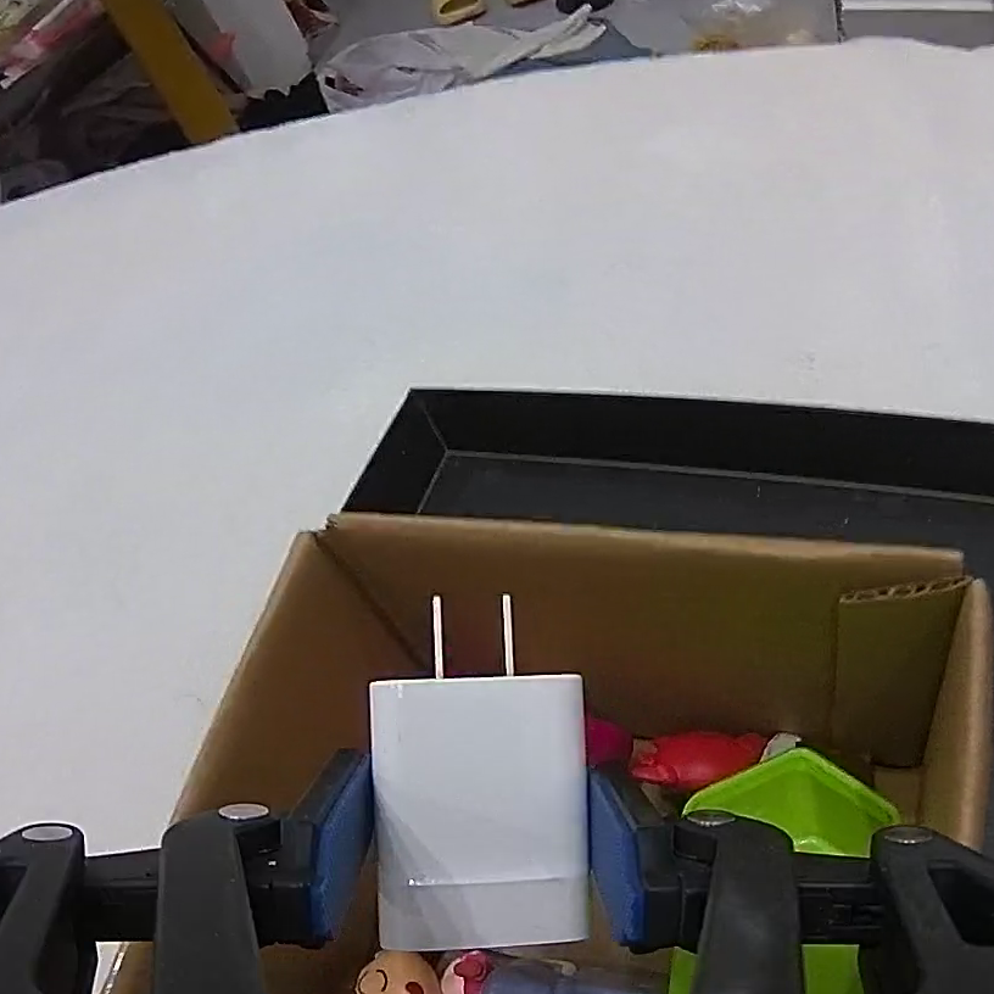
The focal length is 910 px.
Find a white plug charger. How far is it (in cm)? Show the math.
Location: (480, 808)
Edges: (374, 776), (585, 768)
Apparent span = √((585 − 374)² + (776 − 768)²) = 211 px
Real span ≈ 3.0 cm
Depth = focal length × real span / apparent span = 910 × 3.0 / 211 = 12.9 cm
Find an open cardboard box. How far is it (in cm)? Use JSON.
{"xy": [651, 582], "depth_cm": 18.7}
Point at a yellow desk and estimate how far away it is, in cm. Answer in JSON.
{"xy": [134, 5], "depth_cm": 99.5}
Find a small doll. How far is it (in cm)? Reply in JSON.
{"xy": [401, 990], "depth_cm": 20.6}
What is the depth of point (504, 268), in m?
0.409
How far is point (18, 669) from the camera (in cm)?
37.5
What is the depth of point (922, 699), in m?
0.184
